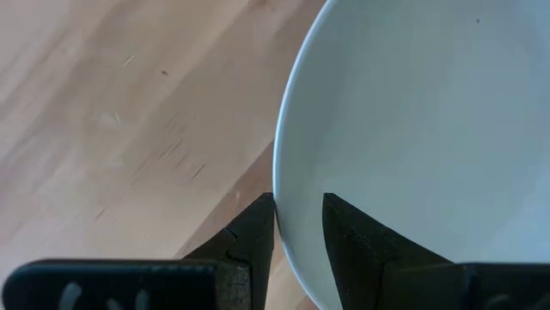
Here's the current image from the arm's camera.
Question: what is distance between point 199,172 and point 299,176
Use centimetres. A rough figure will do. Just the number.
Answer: 4

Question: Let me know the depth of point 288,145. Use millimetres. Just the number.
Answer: 108

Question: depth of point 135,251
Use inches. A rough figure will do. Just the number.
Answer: 5

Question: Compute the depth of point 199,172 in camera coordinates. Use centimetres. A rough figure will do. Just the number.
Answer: 12

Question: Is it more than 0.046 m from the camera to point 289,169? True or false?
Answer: true

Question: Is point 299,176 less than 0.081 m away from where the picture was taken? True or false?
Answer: false

